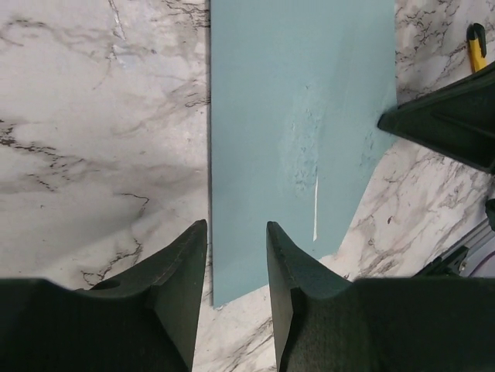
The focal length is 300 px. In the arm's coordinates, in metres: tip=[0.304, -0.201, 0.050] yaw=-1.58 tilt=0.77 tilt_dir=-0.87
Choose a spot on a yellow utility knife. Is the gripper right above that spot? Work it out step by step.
Yellow utility knife: pixel (476, 36)
Going straight down, the gripper lands at: (201, 202)
Offset right in the picture: about 0.286 m
Offset up in the picture: about 0.096 m
Picture right, in the arm's axes = (cos(yaw), sin(yaw)) = (cos(-1.58), sin(-1.58)) = (-0.009, -1.000)
Picture up, in the arm's axes = (-sin(yaw), cos(yaw)) = (1.000, -0.009)
Move = offset right * picture right + offset up * picture up = 0.286 * (-0.009, -1.000) + 0.096 * (1.000, -0.009) = (0.093, -0.287) m
Goal = tip + move = (0.304, -0.201) + (0.093, -0.287) = (0.397, -0.488) m
Length of the move = sqrt(0.093^2 + (-0.287)^2) = 0.302 m
Lined up (within 0.02 m)? 0.302 >= 0.02, so no
